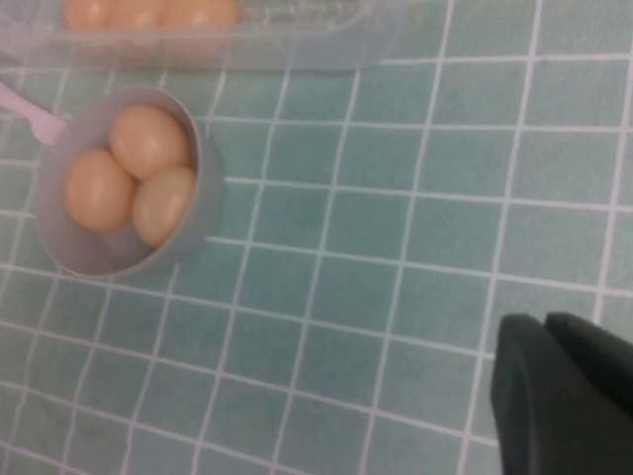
What's the camera depth reading for the box at <298, 45> (centimetres)?
32.9
What's the camera depth reading for the spot at <90, 58> (centimetres)?
41.8
What's the camera depth reading for the spot at <31, 360> (centimetres)?
40.2
